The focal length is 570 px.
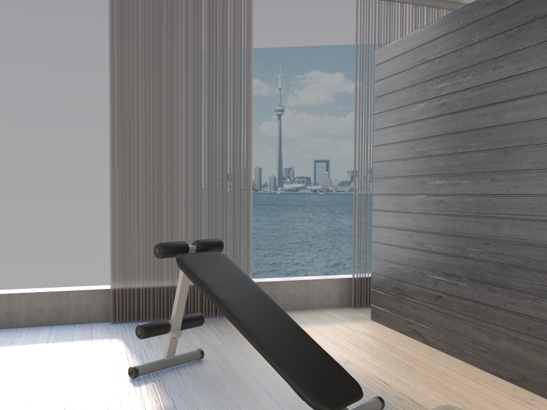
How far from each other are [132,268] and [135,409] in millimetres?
1879

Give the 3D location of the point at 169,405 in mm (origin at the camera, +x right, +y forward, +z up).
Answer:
(-491, 2687, -952)

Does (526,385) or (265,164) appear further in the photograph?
(265,164)

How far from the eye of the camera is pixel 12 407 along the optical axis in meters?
2.68

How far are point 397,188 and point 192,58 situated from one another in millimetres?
1896

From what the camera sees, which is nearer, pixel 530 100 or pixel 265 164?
pixel 530 100

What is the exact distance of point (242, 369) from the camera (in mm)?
3244

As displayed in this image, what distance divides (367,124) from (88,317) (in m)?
2.81

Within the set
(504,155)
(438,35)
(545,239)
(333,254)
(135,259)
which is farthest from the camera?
(333,254)

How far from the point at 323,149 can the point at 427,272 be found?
30400 mm

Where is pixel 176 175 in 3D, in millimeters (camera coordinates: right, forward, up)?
(-758, 4497, 233)

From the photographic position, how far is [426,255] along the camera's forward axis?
378 centimetres

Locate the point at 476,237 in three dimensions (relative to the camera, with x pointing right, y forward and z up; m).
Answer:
(1.19, 3.27, -0.19)

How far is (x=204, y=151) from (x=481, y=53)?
2220 mm

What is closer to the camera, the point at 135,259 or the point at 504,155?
the point at 504,155

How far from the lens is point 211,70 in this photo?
15.0ft

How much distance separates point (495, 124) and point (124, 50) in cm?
276

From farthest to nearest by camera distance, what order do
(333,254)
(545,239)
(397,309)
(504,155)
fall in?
(333,254)
(397,309)
(504,155)
(545,239)

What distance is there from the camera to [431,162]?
3726mm

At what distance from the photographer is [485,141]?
3.20 metres

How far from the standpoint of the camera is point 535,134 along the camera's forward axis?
284 centimetres

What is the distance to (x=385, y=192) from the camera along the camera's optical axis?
432 cm

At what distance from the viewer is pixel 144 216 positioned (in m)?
4.43
